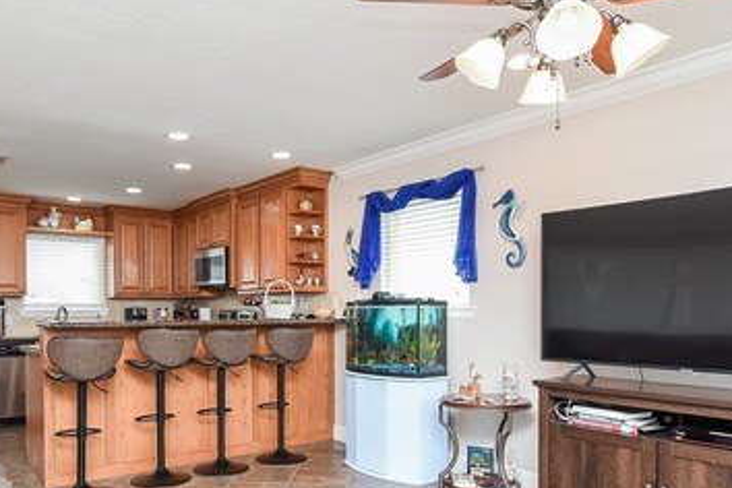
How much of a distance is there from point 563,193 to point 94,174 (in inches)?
156

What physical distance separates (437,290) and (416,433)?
3.56 feet

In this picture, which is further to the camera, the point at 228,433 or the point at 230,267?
the point at 230,267

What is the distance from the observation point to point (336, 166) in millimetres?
5140

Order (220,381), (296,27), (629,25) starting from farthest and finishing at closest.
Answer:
(220,381) > (296,27) > (629,25)

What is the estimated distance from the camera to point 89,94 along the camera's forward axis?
328cm

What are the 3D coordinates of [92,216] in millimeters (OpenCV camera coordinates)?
(-3262, -319, 6680)

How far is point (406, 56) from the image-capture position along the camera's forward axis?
2.98 meters

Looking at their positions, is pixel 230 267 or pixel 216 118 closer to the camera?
pixel 216 118

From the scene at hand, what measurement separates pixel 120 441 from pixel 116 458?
12cm

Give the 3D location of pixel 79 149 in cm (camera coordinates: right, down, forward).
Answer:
(-220, -71, 436)

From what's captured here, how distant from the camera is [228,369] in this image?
14.3 ft

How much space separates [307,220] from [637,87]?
2.87m

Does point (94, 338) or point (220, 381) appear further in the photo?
point (220, 381)

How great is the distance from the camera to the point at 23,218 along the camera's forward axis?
5.91m

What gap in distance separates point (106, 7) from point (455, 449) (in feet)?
10.2

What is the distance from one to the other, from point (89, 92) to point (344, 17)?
161cm

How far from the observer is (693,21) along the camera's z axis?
2786mm

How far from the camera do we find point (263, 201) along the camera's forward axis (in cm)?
548

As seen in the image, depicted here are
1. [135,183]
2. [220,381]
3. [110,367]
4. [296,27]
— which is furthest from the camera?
[135,183]

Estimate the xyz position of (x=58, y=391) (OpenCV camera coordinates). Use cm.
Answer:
(-205, 98, 358)

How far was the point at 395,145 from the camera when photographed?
459 cm

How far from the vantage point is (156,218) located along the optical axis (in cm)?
697
